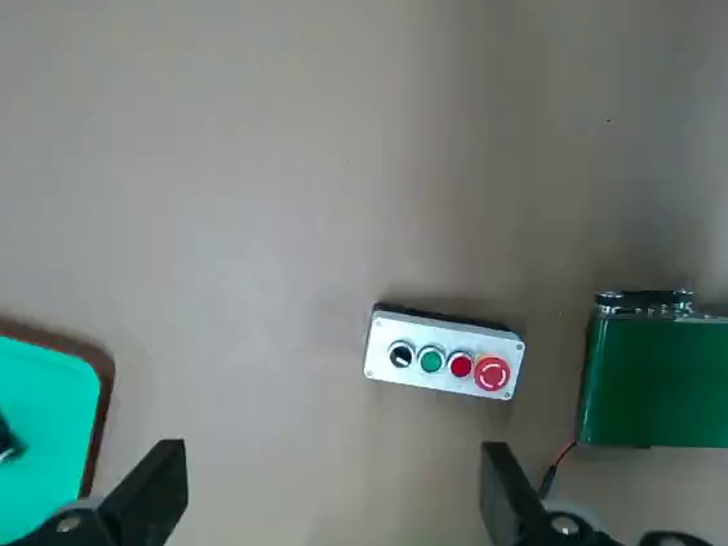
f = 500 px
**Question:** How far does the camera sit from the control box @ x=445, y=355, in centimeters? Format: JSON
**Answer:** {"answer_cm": 55.1}

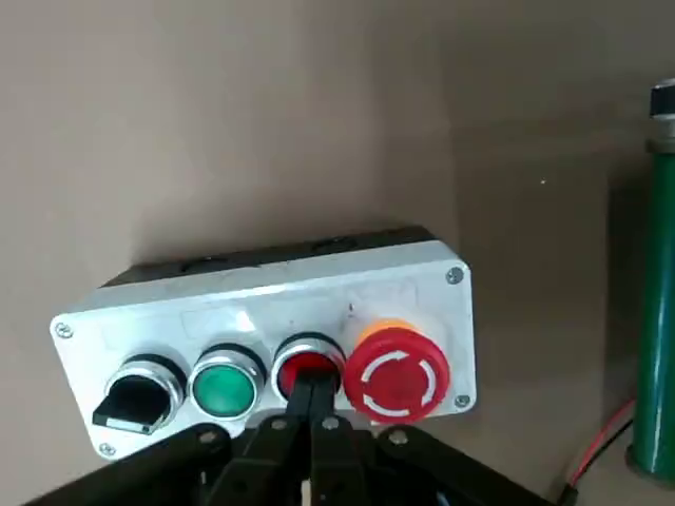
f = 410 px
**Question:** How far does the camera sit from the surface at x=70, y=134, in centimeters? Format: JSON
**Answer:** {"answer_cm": 20.3}

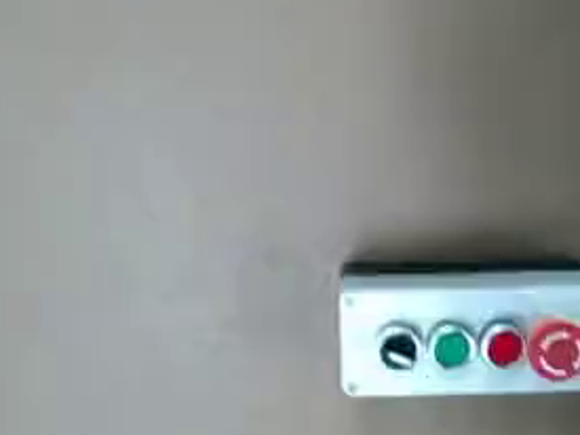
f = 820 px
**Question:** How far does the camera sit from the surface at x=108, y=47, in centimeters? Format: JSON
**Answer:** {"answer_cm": 55.6}

